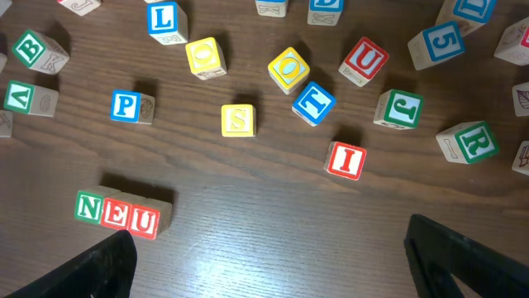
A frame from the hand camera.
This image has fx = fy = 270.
Query: If the block at pixel (366, 59) marks the destination, how far should the wooden cube at pixel (37, 50) travel left/right, up/down and forward/back as the camera sees it?
Result: 32.6cm to the right, 2.0cm down, 3.1cm back
Query: Holding the yellow-topped cube at pixel (204, 50) in place, does the gripper have to shift left to align with it horizontally? (Y/N)
Result: Y
Query: If we drive the gripper forward 30cm, do the fingertips stop short of the point where they'd be even with the yellow-topped cube at pixel (204, 50)? (Y/N)
Result: N
Query: For the gripper to reach the yellow-topped cube at pixel (204, 50), is the correct image-space direction down or up?
Result: up
